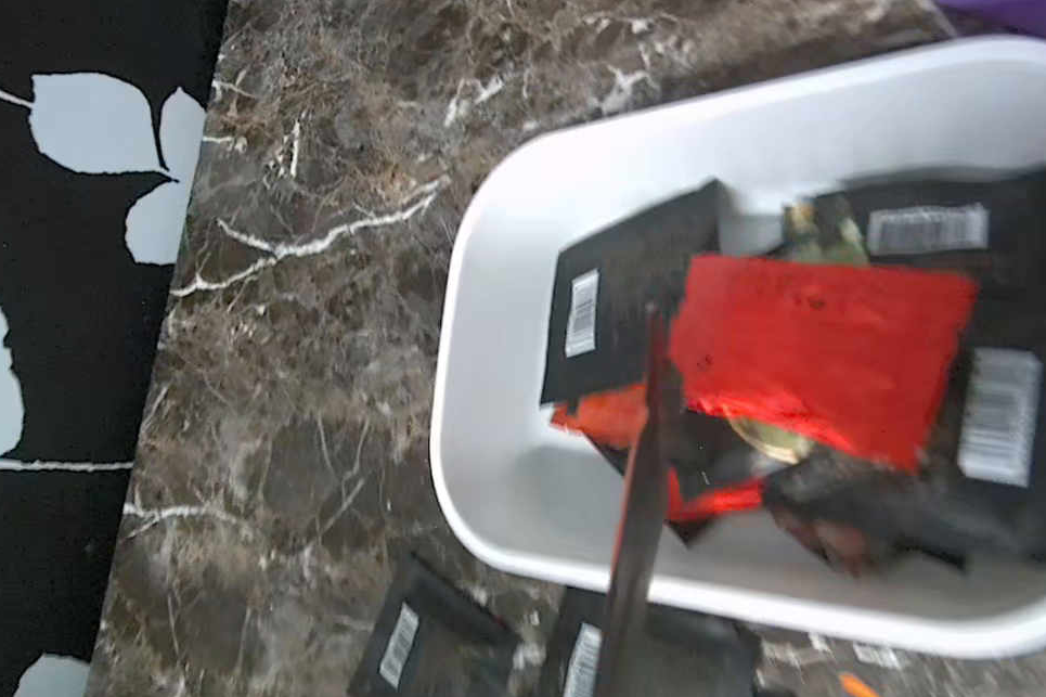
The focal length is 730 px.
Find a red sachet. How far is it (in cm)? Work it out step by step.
Pixel: (817, 350)
Edges: (682, 300), (946, 376)
Apparent size = √((946 − 682)² + (376 − 300)²) = 275 px
Real size ≈ 9.6 cm
Distance from the camera = focal length × real size / apparent size = 730 × 9.6 / 275 = 25.5 cm
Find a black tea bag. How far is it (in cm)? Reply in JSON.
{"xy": [435, 667], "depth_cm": 36.6}
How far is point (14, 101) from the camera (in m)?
0.52
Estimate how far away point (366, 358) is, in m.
0.44
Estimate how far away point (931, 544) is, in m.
0.22
